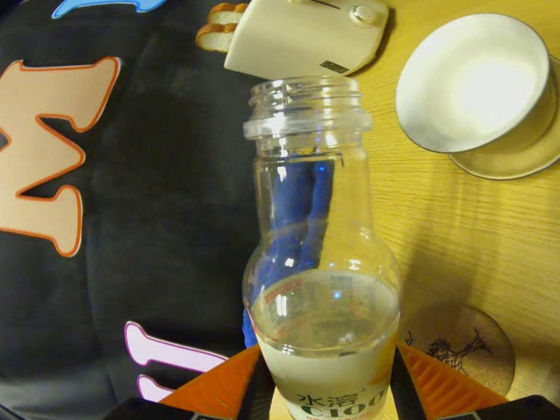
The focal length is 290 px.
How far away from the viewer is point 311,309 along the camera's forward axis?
0.087m

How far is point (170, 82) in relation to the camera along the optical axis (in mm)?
410

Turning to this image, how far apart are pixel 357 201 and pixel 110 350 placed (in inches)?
23.59

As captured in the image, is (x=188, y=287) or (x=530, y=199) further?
(x=188, y=287)

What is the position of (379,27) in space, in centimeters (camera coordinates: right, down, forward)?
(9.7, -23.8, 24.5)

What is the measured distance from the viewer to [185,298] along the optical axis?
1.579 ft

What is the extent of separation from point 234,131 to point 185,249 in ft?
0.792

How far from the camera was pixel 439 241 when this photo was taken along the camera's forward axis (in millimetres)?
157

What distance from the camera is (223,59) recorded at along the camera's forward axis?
426mm

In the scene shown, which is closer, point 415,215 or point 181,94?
point 415,215

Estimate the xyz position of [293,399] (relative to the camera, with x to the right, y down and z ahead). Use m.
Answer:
(0.002, 0.095, 0.102)

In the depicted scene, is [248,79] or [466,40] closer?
[466,40]

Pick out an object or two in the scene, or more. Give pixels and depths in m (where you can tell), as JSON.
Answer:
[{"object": "clear uncapped water bottle", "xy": [324, 297]}, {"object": "white teacup", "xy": [476, 82], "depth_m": 0.105}, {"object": "round brown coaster", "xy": [467, 347], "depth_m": 0.116}]

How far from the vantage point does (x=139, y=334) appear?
0.435 meters

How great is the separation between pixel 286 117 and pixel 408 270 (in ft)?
0.496

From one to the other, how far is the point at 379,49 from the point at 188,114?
315mm

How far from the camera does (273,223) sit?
91mm

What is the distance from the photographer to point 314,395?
9.3 cm
